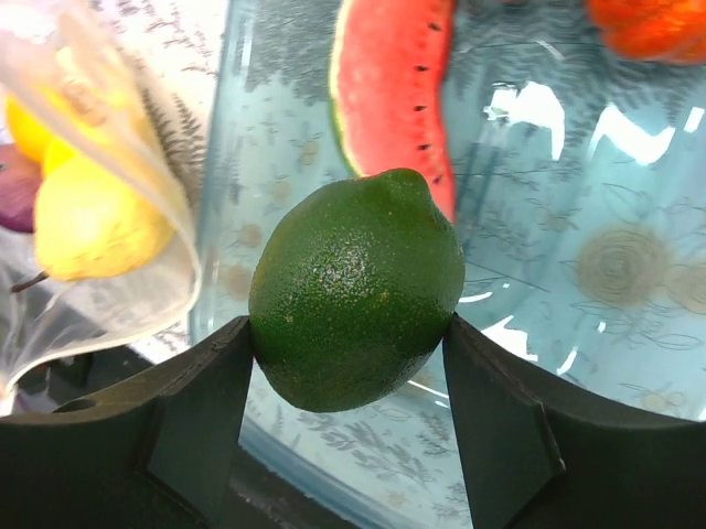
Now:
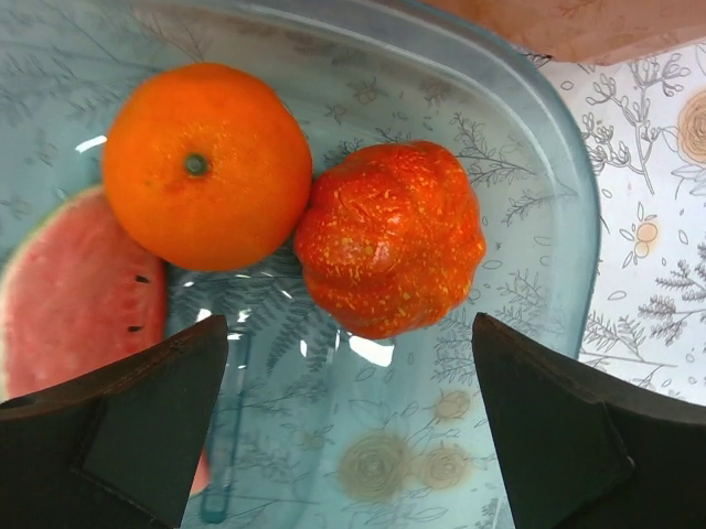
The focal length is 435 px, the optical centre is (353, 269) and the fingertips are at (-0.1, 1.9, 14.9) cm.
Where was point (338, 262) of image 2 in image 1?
out of view
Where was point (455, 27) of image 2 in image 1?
out of view
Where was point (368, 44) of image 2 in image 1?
out of view
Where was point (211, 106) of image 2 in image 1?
out of view
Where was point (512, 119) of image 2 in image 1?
out of view
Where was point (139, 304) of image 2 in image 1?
[428, 49]
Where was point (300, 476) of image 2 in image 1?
[535, 257]
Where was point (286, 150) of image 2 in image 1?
out of view
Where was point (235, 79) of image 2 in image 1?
out of view
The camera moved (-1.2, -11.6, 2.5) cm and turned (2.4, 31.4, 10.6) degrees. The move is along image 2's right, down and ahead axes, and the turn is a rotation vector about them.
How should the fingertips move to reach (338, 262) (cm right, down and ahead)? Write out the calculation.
Same point in image 1: out of view, so can't triangulate
Estimated depth ≈ 15.1 cm
Right of the camera = (x − centre x) × depth / focal length = (338 − 353) × 15.1 / 435 = -0.5 cm
Down from the camera = (y − centre y) × depth / focal length = (262 − 269) × 15.1 / 435 = -0.2 cm
From the fingertips = (right, down, depth) − fingertips = (-0.5, -0.2, 15.1) − (-0.1, 1.9, 14.9) = (-0.4, -2.1, 0.2) cm
If I closed now, would that point be between the fingertips? no
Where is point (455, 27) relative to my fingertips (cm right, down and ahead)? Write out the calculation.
Same point in image 1: out of view, so can't triangulate
Estimated depth ≈ 13.1 cm
Right of the camera = (x − centre x) × depth / focal length = (455 − 353) × 13.1 / 435 = 3.1 cm
Down from the camera = (y − centre y) × depth / focal length = (27 − 269) × 13.1 / 435 = -7.3 cm
From the fingertips = (right, down, depth) − fingertips = (3.1, -7.3, 13.1) − (-0.1, 1.9, 14.9) = (3.2, -9.2, -1.8) cm
If I closed now, would that point be between the fingertips? no
